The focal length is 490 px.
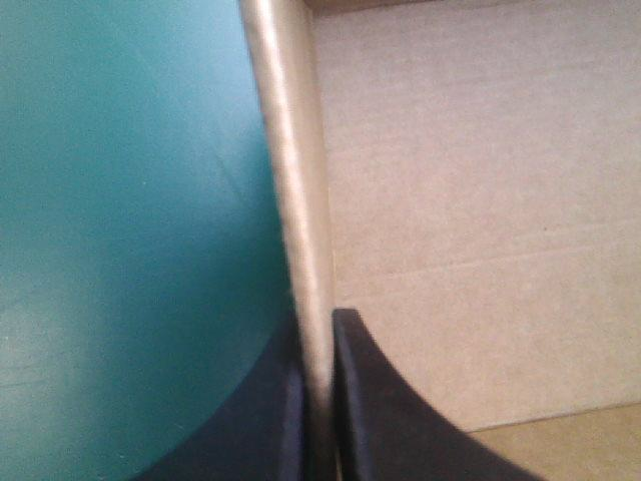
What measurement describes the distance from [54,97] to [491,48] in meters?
0.203

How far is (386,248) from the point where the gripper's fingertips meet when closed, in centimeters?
8.3

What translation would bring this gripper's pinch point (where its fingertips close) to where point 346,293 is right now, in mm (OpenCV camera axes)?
(10, 0, 80)

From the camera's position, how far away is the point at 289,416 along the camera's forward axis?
0.244 ft

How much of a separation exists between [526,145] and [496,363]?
0.295 feet

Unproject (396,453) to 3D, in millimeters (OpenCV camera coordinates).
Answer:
(10, 30, 63)

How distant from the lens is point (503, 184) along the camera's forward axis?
0.639ft

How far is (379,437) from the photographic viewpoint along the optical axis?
67 millimetres

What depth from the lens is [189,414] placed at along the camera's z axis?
24.8 cm

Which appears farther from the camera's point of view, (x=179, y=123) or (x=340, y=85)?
(x=179, y=123)

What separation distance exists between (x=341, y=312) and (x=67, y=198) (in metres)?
0.185

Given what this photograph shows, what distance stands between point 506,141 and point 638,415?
0.128 metres

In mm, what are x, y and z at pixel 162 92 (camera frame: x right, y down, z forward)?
(-78, -63, 253)

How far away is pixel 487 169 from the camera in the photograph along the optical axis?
0.193 metres

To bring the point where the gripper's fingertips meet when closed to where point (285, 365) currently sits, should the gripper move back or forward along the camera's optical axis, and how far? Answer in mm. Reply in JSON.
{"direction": "back", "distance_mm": 30}

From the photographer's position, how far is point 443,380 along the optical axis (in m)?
0.207

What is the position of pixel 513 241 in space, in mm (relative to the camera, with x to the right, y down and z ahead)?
(79, 10, 199)

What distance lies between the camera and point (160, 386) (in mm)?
247

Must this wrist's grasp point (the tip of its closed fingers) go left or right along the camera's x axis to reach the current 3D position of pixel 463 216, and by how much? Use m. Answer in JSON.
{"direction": "right", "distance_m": 0.056}

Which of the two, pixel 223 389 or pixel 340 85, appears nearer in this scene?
pixel 340 85

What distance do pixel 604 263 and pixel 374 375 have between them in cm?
15.9

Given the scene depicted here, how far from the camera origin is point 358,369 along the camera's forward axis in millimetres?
88

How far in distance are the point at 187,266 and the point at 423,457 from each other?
0.204 meters

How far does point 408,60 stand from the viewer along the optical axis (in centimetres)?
18.5
